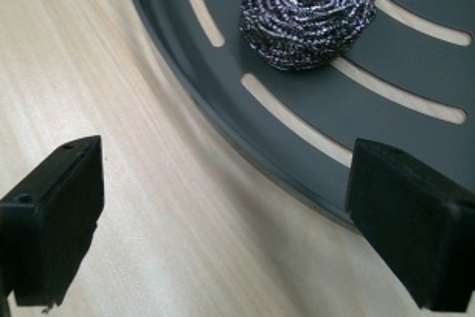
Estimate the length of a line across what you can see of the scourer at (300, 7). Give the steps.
Physical span: about 5.6 cm
Edges: (241, 7), (374, 7)
Apparent span = 374 - 241 = 133 px
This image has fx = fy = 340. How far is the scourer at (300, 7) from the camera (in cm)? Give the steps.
Distance from the camera = focal length * physical span / apparent span = 340 * 5.6 / 133 = 14.3 cm
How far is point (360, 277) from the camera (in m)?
0.155
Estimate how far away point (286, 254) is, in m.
0.162
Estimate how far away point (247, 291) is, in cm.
16.1
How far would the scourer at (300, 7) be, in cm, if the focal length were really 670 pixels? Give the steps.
Distance from the camera = focal length * physical span / apparent span = 670 * 5.6 / 133 = 28.2 cm
